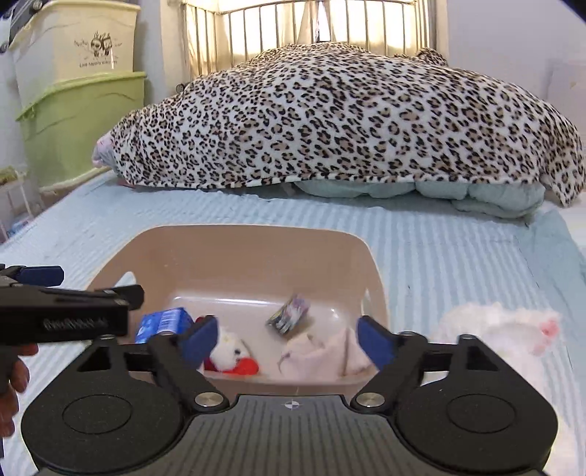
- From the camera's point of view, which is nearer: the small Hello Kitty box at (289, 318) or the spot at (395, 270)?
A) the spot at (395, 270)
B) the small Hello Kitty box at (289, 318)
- B) the small Hello Kitty box at (289, 318)
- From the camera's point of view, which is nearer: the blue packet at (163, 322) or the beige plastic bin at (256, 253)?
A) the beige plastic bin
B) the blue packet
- B) the blue packet
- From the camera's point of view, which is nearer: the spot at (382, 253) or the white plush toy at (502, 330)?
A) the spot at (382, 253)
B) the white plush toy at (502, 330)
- B) the white plush toy at (502, 330)
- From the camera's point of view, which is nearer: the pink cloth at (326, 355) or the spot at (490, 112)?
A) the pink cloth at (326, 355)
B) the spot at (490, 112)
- A) the pink cloth at (326, 355)
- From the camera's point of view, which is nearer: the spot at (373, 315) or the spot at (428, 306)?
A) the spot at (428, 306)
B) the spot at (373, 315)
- B) the spot at (373, 315)
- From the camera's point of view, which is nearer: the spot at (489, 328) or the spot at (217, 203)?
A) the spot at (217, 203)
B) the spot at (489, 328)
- B) the spot at (489, 328)
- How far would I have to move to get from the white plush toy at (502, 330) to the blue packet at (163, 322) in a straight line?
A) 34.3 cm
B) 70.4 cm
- A) 34.3 cm
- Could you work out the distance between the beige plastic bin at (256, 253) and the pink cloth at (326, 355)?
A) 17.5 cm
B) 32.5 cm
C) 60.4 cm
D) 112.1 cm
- A) 17.5 cm
